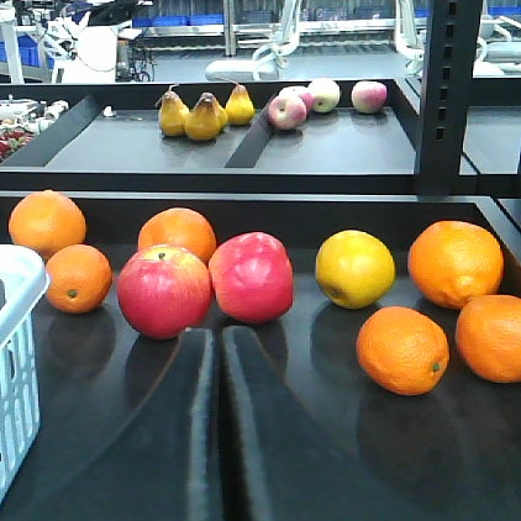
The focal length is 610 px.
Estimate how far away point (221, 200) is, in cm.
79.4
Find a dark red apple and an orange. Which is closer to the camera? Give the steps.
Dark red apple: pixel (250, 266), depth ≈ 58.8 cm
Orange: pixel (401, 345), depth ≈ 49.7 cm
Compare the depths: 49.7 < 58.8
Closer: orange
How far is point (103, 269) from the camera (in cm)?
65.8
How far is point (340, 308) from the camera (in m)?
0.660
